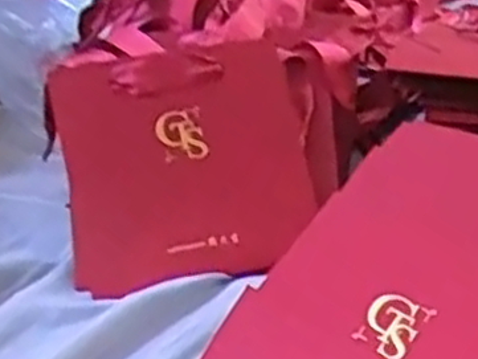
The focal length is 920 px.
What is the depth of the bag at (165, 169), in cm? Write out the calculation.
Edge pixels: (67, 183), (304, 148)
Physical span ≈ 14.1 cm
Span in pixels = √((304 − 67)² + (183 − 148)²) = 240 px
Depth = focal length × physical span / span in pixels = 920 × 14.1 / 240 = 54.0 cm
